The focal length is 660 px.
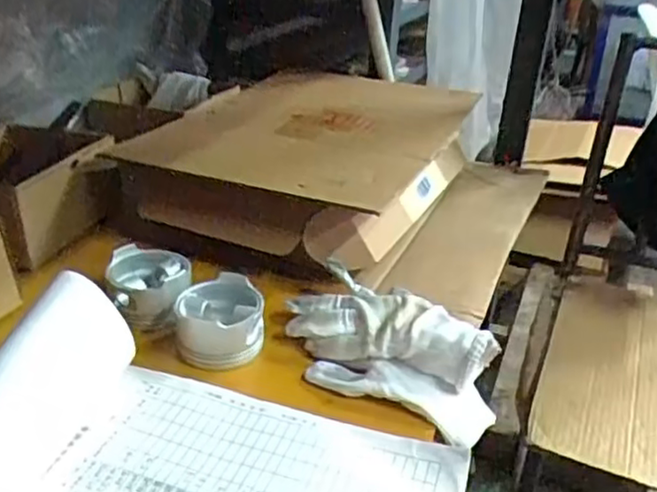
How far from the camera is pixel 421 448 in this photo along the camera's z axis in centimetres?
48.1

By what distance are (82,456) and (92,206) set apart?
332 mm

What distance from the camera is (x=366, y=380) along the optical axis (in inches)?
21.27

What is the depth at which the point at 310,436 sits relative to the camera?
491mm

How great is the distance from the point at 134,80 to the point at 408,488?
762 millimetres

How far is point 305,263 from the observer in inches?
27.44

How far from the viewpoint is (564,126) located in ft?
7.32

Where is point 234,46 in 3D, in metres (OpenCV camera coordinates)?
(-0.188, -0.399, 1.318)

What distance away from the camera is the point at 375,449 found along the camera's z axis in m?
0.48

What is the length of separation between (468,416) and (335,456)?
137 mm

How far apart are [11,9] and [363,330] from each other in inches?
20.63

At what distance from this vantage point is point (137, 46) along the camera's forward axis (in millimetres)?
987

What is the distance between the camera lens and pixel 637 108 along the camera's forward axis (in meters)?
2.64

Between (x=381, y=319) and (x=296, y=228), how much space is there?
150 millimetres

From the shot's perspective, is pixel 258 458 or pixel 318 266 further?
pixel 318 266

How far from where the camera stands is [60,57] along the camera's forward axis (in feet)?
2.74

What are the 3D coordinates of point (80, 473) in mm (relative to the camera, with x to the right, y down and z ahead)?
(-169, 155, 450)

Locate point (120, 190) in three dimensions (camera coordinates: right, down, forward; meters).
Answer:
(-0.227, -0.060, 0.721)

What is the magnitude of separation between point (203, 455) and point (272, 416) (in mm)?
60

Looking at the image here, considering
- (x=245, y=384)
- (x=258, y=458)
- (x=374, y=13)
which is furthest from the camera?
(x=374, y=13)

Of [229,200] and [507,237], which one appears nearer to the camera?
[229,200]

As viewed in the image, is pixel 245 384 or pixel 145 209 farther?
pixel 145 209

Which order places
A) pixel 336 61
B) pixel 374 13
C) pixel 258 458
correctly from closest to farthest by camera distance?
pixel 258 458 → pixel 374 13 → pixel 336 61
